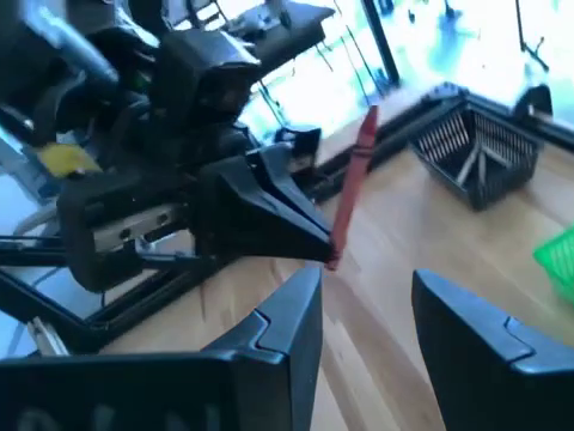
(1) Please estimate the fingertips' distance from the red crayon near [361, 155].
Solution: Approx. 90mm
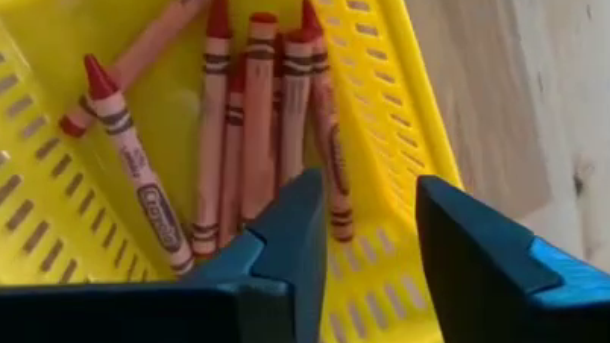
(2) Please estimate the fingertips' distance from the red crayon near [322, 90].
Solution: Approx. 64mm
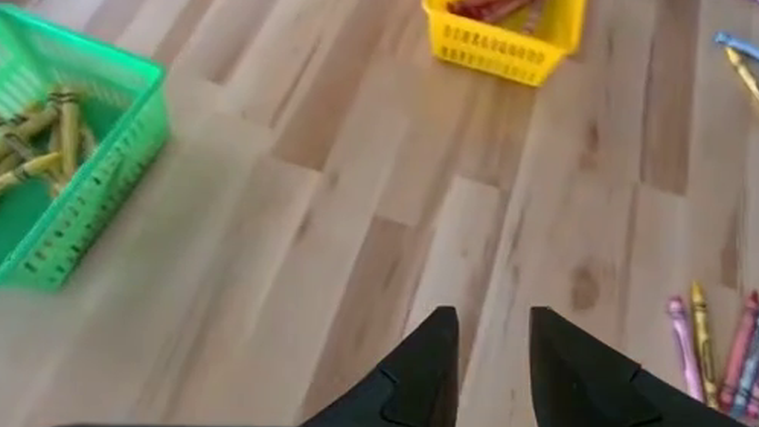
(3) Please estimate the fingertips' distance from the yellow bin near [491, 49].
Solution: Approx. 305mm
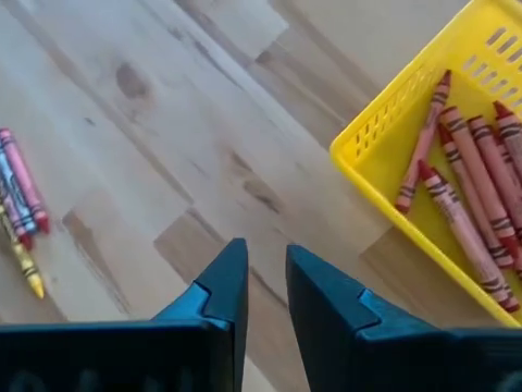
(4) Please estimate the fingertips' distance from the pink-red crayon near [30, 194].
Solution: Approx. 235mm
